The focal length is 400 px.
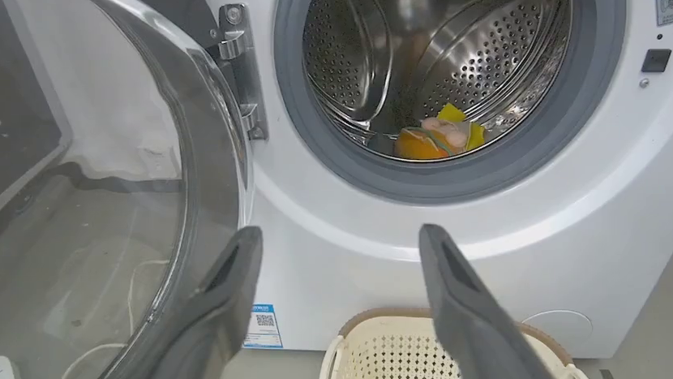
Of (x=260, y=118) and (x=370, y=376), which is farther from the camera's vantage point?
(x=370, y=376)

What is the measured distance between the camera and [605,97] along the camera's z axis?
40.7cm

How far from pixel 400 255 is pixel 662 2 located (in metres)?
0.379

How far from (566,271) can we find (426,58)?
1.522 feet

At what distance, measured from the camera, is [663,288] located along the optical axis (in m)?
0.732

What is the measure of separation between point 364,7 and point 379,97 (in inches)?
6.84

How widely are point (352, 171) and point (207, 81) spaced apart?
26.0 centimetres

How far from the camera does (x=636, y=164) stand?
424 millimetres

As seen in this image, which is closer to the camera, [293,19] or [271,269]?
[293,19]

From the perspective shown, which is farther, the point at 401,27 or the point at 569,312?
the point at 401,27

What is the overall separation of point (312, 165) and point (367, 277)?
180 millimetres

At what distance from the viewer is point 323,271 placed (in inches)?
21.57

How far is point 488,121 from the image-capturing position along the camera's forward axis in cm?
69.9

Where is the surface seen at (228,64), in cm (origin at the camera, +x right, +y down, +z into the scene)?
(-10.2, -11.7, 38.3)

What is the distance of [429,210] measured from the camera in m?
0.499

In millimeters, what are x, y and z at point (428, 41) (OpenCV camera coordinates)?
(172, -276, 753)

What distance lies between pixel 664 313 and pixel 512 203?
49.3cm

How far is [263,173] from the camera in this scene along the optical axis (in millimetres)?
493

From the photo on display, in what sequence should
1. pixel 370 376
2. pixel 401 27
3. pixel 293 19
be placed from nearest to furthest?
pixel 293 19
pixel 370 376
pixel 401 27

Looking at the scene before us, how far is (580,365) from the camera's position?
62.1cm

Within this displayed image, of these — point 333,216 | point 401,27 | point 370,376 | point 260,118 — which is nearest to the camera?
point 260,118

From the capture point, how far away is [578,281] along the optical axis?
512 mm

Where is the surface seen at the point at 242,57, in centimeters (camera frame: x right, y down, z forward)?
(-9.6, -13.4, 41.2)
